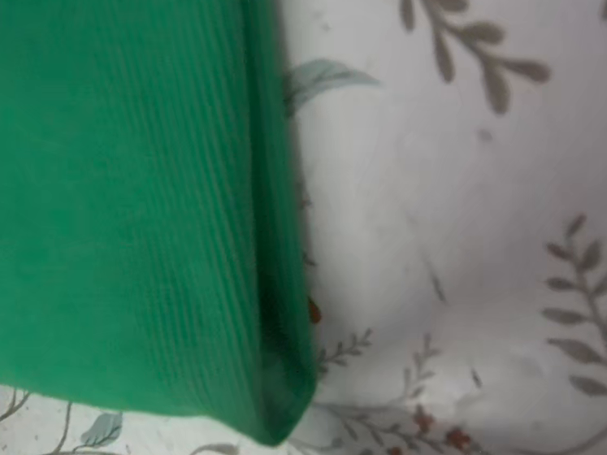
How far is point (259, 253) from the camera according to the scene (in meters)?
0.100

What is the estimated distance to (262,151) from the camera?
0.317 ft

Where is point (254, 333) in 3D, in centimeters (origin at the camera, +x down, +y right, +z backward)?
(1.8, -0.9, -9.6)

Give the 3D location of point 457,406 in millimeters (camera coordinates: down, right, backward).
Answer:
(28, 25, -88)

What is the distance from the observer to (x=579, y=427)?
3.06 inches

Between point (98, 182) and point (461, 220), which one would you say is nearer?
point (461, 220)

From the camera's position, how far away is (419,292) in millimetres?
89

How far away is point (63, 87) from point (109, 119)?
1.1 centimetres

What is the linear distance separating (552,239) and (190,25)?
64mm

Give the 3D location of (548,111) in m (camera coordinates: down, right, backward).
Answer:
(-0.014, 0.032, -0.074)

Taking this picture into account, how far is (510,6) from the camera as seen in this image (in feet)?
0.244

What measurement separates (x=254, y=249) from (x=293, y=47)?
3.3cm

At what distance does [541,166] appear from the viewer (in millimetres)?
75

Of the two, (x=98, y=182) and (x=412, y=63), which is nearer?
(x=412, y=63)

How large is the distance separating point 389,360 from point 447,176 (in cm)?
3.2

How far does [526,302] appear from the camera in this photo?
0.260 feet

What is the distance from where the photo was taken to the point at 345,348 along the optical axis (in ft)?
0.328

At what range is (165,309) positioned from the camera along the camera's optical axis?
10.2 cm

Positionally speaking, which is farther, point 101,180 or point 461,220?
point 101,180

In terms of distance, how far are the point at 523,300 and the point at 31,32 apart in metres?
0.097
